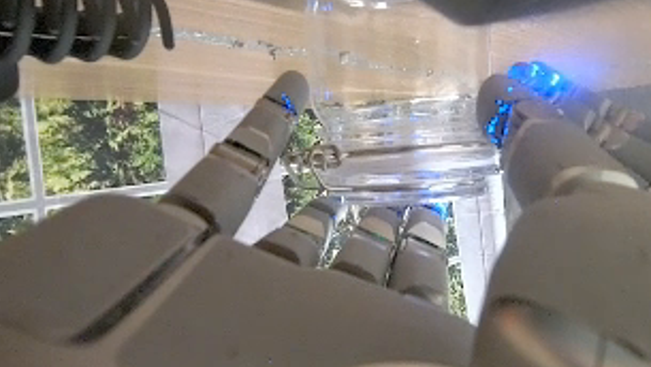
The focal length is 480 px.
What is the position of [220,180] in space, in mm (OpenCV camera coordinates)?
(-22, -1, 108)

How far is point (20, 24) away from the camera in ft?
0.516

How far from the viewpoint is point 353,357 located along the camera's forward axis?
0.063 m

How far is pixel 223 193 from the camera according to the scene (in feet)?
0.346

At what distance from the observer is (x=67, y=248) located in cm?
7.0

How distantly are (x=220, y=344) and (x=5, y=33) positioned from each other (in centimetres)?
14.9

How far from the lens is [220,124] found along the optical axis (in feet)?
1.946

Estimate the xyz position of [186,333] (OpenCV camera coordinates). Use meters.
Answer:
(-0.017, 0.017, 0.063)

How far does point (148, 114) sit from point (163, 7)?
1.238 feet

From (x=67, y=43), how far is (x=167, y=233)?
0.124m

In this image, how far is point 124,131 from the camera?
1.707 ft

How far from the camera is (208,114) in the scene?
58.3 centimetres

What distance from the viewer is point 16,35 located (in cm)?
16.0

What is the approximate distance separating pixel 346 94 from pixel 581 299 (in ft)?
0.342

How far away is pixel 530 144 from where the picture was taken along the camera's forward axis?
94 mm

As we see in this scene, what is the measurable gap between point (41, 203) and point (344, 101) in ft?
1.370

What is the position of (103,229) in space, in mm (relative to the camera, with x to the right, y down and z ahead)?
(-31, 6, 73)

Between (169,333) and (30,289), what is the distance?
1.8 centimetres
